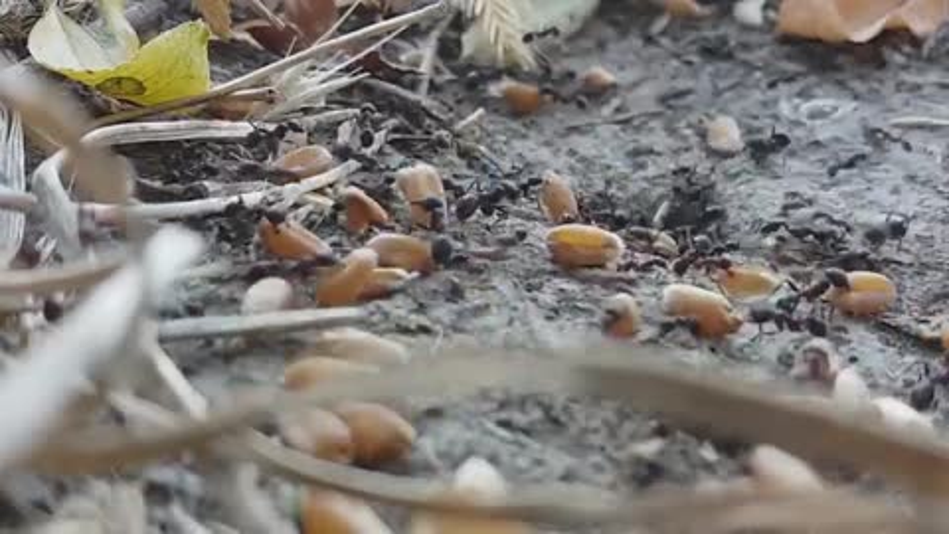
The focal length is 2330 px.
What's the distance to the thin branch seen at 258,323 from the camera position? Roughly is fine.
About 16 cm from the camera.
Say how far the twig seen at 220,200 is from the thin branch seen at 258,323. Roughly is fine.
Around 2 cm.
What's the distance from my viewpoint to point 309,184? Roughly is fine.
It's roughly 19 cm from the lens.
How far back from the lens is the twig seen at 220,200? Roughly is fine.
Its depth is about 18 cm.
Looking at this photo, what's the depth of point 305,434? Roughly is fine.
I'd say 15 cm.
